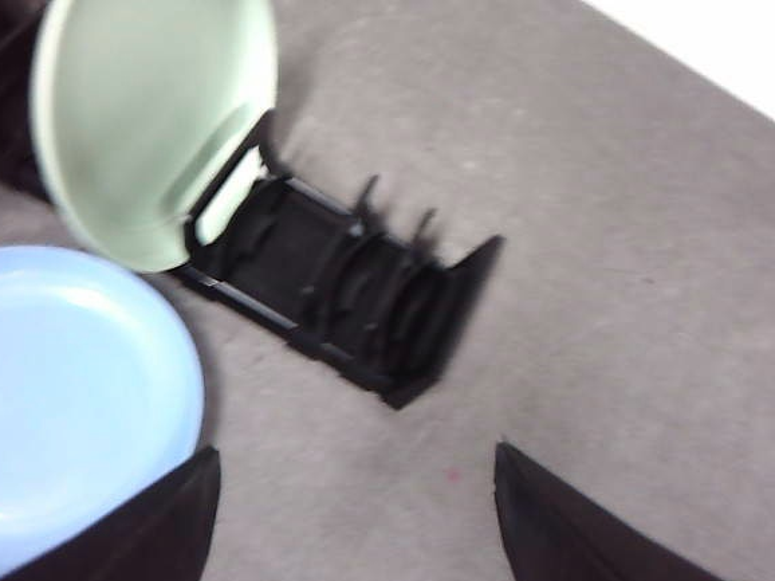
Which side edge of the frame is the blue plate @ (61, 381) closest to: left or right?
A. left
B. right
A
If you swept your gaze across the photo from one side edge to the other, which edge, right or left, should you start from to reach the blue plate @ (61, 381) as early as possible?
A. left
B. right
A
